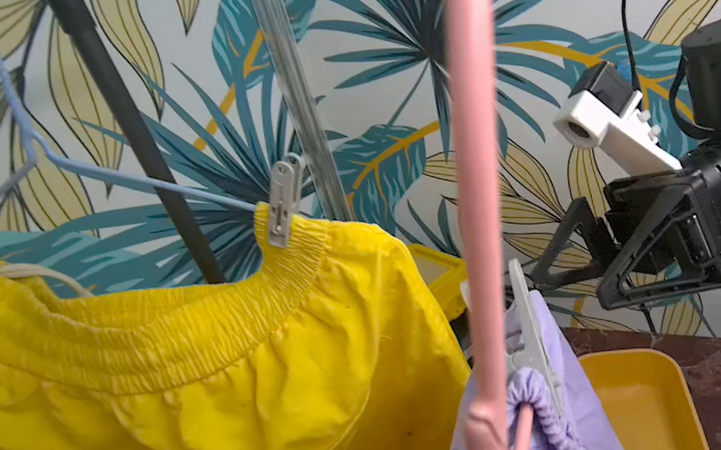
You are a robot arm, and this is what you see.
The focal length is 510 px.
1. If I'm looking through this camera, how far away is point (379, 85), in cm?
Maybe 86.9 cm.
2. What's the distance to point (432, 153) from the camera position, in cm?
87.3 cm from the camera.
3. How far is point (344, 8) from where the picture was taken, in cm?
83.7 cm, roughly.
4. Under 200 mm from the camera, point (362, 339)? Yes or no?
No
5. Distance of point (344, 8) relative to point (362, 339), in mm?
Approximately 619 mm.
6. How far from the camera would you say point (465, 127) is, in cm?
I'd say 6.4 cm.
